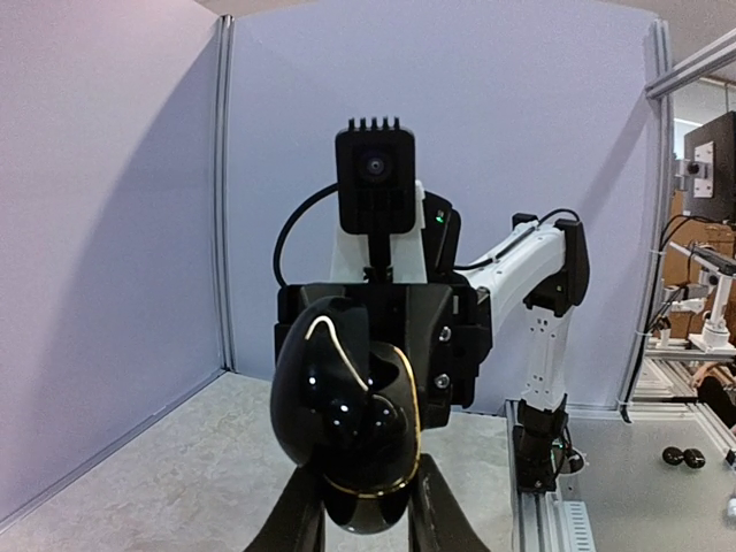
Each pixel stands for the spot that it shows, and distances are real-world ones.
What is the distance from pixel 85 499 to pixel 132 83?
2.488 ft

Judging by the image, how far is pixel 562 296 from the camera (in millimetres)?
463

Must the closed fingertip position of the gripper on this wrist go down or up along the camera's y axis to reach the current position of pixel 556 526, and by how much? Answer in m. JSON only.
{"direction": "down", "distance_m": 0.337}

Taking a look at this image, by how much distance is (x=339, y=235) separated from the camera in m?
0.192

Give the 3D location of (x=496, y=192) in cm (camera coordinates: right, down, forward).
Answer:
(26.9, -16.0, 76.4)

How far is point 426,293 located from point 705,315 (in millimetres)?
1477

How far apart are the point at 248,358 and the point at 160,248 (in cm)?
41.0

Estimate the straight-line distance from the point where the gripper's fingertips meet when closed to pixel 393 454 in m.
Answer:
0.024

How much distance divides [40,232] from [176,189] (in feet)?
1.165

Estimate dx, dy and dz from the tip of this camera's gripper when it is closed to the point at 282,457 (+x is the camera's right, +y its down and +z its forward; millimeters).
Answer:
(-150, 286, 553)

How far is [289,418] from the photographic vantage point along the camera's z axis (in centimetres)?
7.6

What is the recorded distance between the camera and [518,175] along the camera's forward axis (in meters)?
0.743

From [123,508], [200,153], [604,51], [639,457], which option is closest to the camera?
[123,508]

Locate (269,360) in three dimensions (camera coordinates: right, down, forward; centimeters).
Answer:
(-25.6, 24.1, 101.1)

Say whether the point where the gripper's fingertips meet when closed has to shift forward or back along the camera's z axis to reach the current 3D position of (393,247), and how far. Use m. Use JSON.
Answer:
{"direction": "forward", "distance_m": 0.100}

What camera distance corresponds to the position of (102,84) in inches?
21.48

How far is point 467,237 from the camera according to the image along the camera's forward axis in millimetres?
801

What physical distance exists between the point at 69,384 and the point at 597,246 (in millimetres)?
1053

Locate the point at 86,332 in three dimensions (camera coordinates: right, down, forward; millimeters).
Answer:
(-501, 112, 578)

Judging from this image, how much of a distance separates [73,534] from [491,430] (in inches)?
30.88

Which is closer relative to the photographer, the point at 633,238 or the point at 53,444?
the point at 53,444

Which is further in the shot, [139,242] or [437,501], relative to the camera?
[139,242]

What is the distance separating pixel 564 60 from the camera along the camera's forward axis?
0.661 meters

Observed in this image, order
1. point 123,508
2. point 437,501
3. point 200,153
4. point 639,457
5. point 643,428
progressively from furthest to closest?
1. point 200,153
2. point 643,428
3. point 639,457
4. point 123,508
5. point 437,501

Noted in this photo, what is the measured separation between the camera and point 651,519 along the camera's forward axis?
1.397ft

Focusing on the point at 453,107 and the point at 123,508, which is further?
the point at 453,107

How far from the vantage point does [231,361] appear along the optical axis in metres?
1.040
